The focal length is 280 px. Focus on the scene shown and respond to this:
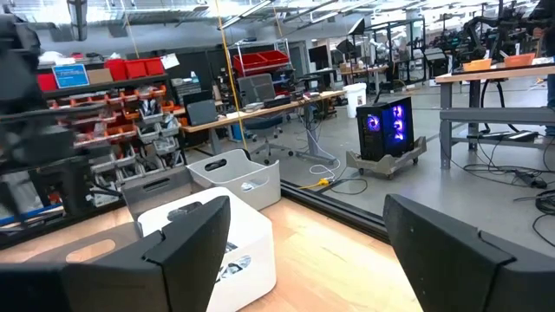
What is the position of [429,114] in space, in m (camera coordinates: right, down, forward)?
(2.015, -0.561, 3.707)

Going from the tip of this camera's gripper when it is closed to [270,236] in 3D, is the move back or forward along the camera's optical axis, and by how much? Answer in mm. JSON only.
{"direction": "forward", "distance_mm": 202}

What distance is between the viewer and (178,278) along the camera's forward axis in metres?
0.065

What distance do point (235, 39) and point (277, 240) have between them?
4.350 m

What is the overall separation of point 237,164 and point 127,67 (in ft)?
4.801

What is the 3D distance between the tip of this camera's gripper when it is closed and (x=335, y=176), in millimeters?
2475

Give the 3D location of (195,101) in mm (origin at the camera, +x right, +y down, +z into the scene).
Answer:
(-626, -420, 2133)

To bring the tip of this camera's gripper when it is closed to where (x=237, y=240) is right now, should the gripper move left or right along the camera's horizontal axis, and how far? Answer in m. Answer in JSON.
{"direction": "left", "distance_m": 0.055}

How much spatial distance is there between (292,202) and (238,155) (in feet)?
0.650

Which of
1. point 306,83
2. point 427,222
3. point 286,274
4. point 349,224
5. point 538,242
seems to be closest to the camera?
point 427,222

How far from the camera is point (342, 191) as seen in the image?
221.8 centimetres

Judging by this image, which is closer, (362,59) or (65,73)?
(65,73)

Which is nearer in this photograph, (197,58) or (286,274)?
(286,274)

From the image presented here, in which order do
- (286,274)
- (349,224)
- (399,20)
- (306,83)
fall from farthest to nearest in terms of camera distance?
(399,20) → (306,83) → (349,224) → (286,274)

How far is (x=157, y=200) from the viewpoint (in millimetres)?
609

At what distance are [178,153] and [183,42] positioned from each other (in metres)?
2.657

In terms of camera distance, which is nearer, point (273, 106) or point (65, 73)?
point (65, 73)

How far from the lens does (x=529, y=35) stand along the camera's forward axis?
4.976 feet

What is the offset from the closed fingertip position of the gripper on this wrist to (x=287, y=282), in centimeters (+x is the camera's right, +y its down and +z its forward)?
(0.1, 13.4, 22.9)

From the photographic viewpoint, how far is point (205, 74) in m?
3.577

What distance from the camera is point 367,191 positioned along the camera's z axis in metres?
2.151

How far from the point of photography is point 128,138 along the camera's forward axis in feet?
5.951

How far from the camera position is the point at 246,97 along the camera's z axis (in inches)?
102.45

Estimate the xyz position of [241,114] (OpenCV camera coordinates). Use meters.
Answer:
(-0.297, -0.345, 2.299)

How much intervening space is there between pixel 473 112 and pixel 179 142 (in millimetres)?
2081

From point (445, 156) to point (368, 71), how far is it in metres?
2.353

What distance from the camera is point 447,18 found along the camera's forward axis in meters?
4.015
